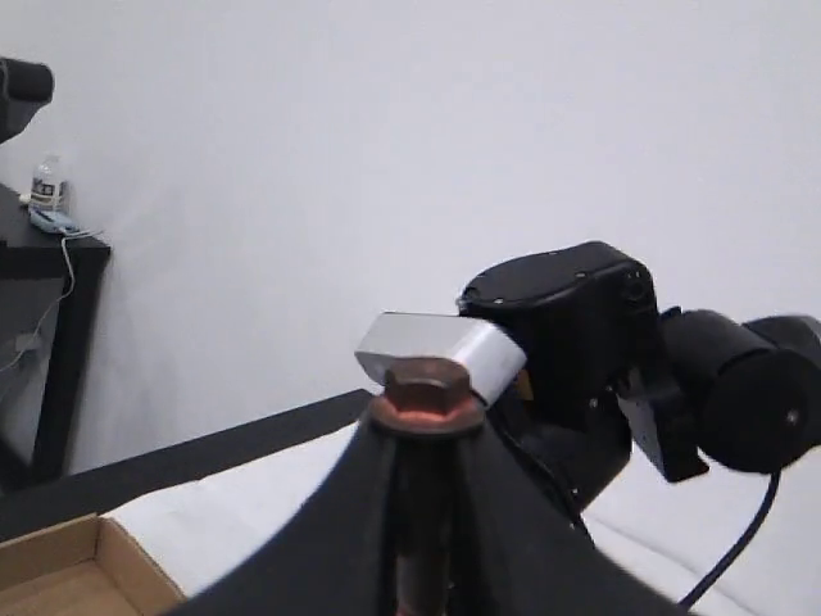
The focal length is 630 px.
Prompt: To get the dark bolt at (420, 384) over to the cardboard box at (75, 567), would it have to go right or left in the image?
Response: left

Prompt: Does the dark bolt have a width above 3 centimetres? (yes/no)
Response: no

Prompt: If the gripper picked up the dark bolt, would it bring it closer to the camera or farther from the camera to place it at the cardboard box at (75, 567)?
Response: farther

